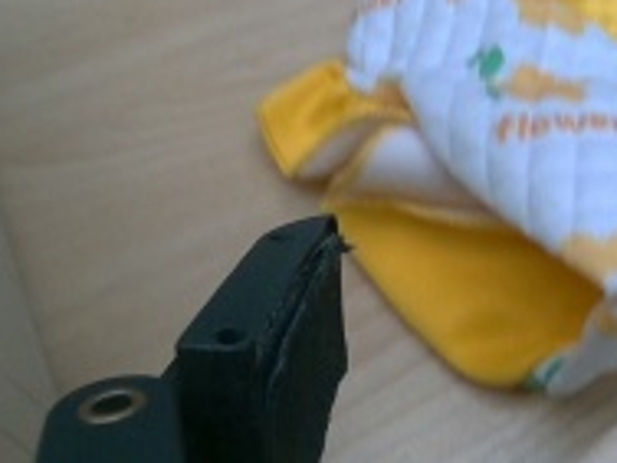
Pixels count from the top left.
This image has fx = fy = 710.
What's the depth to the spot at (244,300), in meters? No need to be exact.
0.08m
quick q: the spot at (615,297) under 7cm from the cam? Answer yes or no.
No
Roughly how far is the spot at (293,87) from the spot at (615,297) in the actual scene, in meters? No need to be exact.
0.14m
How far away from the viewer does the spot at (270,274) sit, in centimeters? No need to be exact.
9cm
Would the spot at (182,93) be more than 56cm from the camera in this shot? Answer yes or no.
No
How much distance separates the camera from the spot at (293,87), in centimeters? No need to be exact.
24cm
